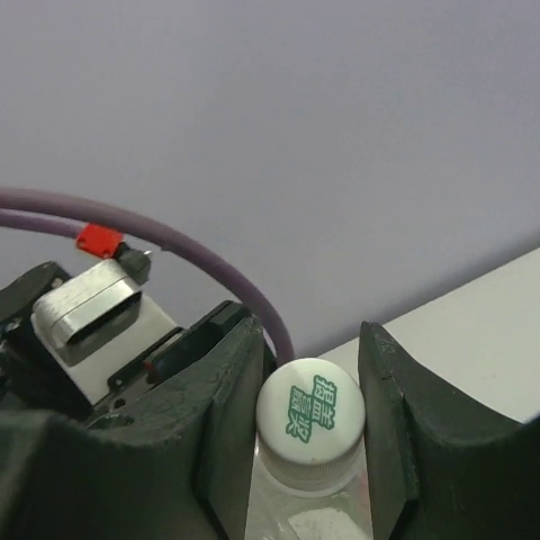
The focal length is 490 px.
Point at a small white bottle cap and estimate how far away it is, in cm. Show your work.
Location: (308, 398)
Edges: (311, 359), (311, 495)
Size in the image = 495 − 359 = 136 px
Physical size ≈ 3.7 cm
Distance = focal length × physical size ÷ size in the image = 490 × 3.7 ÷ 136 = 13.3 cm
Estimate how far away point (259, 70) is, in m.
0.574
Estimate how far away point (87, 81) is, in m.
0.519
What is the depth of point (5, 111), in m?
0.508
